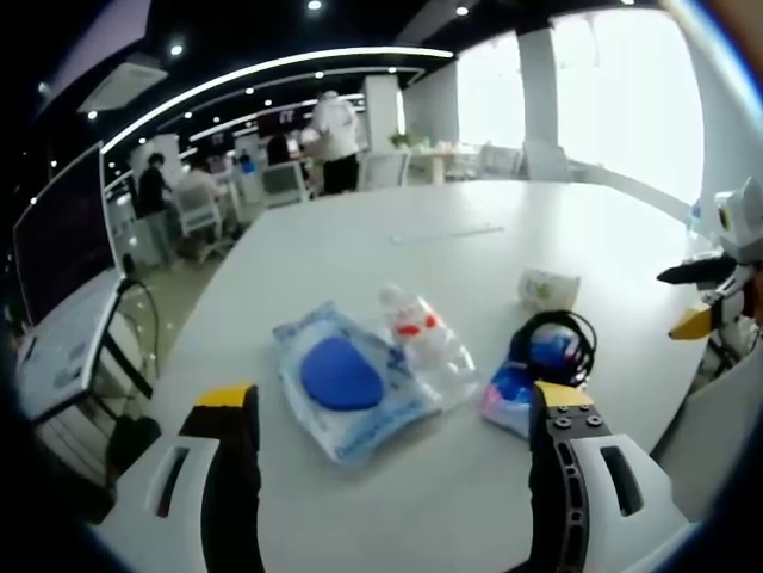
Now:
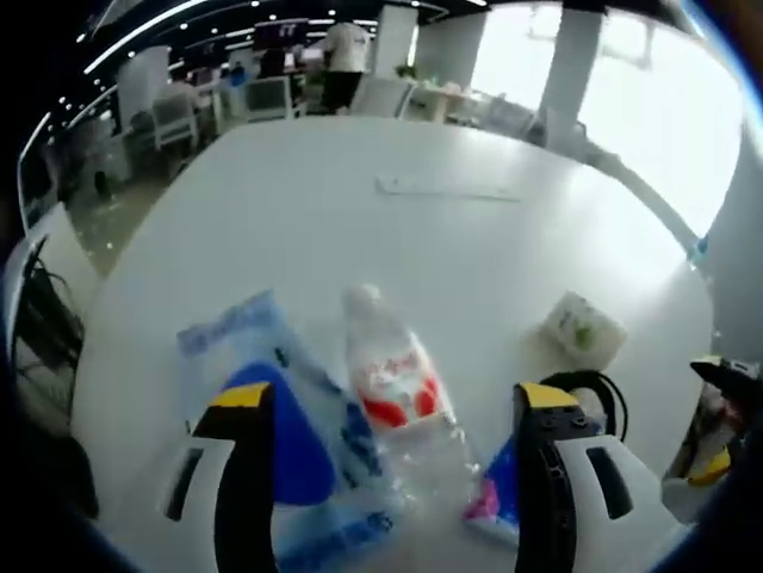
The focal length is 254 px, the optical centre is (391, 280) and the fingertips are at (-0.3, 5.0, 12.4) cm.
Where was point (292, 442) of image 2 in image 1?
[355, 375]
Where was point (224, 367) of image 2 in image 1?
[309, 342]
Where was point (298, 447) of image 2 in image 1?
[360, 374]
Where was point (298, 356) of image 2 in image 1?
[356, 330]
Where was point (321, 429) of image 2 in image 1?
[374, 364]
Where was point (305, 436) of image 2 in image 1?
[364, 370]
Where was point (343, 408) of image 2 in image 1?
[388, 352]
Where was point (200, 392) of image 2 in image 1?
[292, 358]
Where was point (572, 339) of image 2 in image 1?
[536, 294]
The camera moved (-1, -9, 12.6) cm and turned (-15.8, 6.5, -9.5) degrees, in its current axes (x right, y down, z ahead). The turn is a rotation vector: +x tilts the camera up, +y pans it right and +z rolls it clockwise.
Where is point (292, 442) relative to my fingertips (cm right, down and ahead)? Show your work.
Match in image 1: (355, 375)
Lens distortion: too large to triangulate
Estimated depth: about 13.1 cm
Right of the camera: about -6.4 cm
Down from the camera: about 10.5 cm
From the fingertips = (right, down, depth) - fingertips = (-6.4, 10.5, 13.1) - (-0.3, 5.0, 12.4) = (-6.1, 5.5, 0.7) cm
Between the fingers? no
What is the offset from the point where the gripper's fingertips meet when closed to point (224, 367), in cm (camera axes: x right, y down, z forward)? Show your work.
Match in image 1: (309, 342)
Lens distortion: too large to triangulate
Estimated depth: about 15.2 cm
Right of the camera: about -12.5 cm
Down from the camera: about 6.5 cm
From the fingertips = (right, down, depth) - fingertips = (-12.5, 6.5, 15.2) - (-0.3, 5.0, 12.4) = (-12.2, 1.5, 2.8) cm
Between the fingers? no
